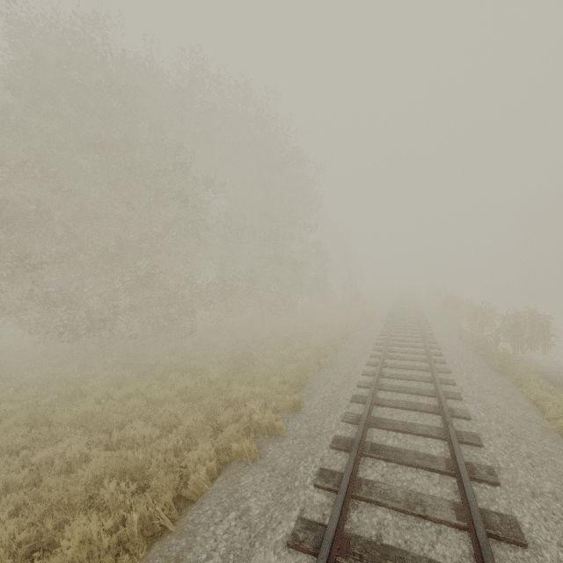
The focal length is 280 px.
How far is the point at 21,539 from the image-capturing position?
3768mm

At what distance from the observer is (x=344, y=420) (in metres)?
5.94

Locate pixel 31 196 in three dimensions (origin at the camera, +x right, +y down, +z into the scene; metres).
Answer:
(-11.66, -3.96, 13.12)

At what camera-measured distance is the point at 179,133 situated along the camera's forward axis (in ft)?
56.9

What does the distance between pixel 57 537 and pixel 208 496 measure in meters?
1.97

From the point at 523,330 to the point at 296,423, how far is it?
12326 mm

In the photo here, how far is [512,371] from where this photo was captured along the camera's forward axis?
10031mm

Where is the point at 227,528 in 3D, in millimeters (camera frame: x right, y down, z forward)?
(-707, 3225, 3680)

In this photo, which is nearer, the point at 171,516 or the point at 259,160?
the point at 171,516

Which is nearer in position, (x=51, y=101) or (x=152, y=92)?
(x=51, y=101)

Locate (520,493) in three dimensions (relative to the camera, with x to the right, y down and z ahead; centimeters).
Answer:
(333, 296, 393)

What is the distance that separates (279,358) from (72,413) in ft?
25.3

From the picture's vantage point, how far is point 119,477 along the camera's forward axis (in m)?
4.91

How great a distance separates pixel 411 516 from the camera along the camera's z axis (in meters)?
3.59

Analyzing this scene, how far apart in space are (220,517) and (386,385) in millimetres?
5349

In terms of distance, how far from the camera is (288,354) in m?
11.8

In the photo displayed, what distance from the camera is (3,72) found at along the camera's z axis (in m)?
12.2

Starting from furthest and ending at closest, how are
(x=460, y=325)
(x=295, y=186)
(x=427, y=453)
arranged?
1. (x=295, y=186)
2. (x=460, y=325)
3. (x=427, y=453)

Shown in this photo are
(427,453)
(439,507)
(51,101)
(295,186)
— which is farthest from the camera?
(295,186)

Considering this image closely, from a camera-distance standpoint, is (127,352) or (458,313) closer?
(127,352)

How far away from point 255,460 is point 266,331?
1216 centimetres

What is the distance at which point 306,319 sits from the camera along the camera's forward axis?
2164cm
